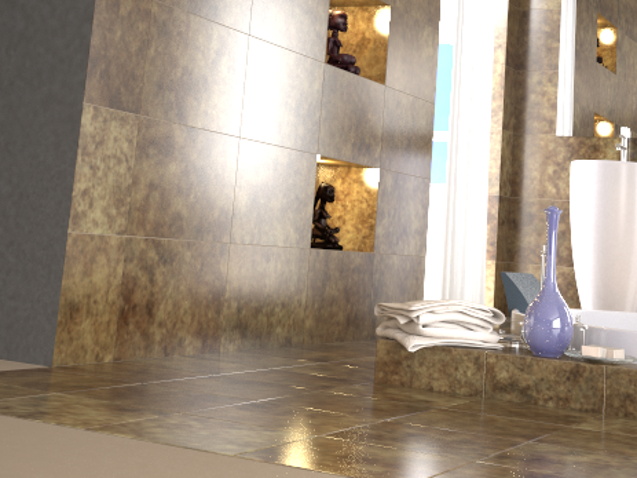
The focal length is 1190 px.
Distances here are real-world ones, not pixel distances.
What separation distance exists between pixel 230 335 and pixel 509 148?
9.85 ft

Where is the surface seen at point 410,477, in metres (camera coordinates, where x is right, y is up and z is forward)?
(0.16, -0.40, 2.16)

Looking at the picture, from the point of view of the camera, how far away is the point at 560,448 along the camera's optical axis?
2.62 metres

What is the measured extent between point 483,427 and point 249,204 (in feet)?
5.18

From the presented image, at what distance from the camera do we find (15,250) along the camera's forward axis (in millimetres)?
3408

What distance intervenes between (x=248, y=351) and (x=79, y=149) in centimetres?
114

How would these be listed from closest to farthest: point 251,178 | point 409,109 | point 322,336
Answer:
point 251,178 → point 322,336 → point 409,109

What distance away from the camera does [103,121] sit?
11.2ft

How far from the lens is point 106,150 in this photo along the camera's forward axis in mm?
3443

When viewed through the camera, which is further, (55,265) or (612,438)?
(55,265)

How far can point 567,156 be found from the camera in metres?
6.59

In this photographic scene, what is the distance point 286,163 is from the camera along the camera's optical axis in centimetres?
440

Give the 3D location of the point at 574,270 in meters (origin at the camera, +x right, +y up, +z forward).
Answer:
(1.38, -0.16, 6.56)

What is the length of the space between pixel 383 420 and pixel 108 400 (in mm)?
620

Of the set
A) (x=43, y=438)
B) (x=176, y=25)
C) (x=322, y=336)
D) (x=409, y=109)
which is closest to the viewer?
(x=43, y=438)

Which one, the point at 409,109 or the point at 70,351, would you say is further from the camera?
the point at 409,109

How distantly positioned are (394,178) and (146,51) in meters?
1.93

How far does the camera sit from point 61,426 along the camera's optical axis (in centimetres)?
240

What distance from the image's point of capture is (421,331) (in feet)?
11.4

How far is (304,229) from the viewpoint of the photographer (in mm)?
4566

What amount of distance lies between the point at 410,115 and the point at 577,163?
1.21 meters

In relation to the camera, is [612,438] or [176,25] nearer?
[612,438]

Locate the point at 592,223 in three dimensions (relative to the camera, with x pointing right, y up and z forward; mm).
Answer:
(1380, 82, 6087)
